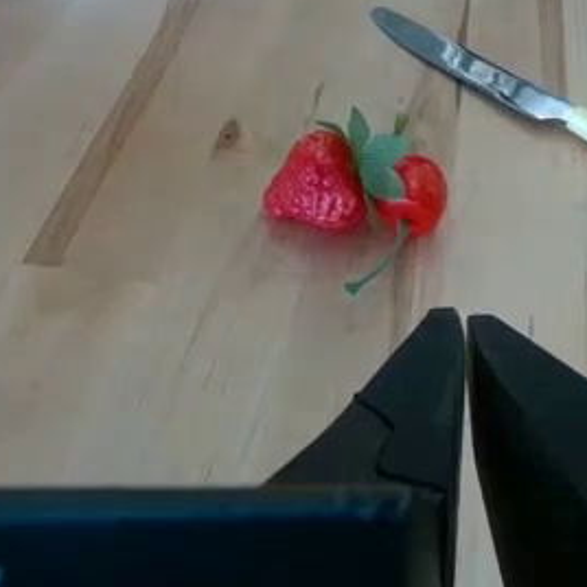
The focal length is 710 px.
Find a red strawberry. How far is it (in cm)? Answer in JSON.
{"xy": [314, 196], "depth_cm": 22.1}
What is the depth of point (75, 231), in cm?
22.9
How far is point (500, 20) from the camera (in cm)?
32.3
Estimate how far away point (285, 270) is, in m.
0.22
